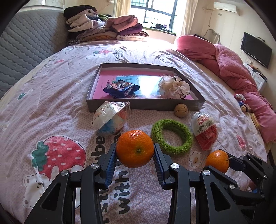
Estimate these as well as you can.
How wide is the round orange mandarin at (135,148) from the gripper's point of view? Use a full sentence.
Edge to edge, the round orange mandarin at (135,148) spans 1.5 in.
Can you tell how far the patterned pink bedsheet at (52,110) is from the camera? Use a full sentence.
The distance from the camera to the patterned pink bedsheet at (52,110) is 7.9 in.
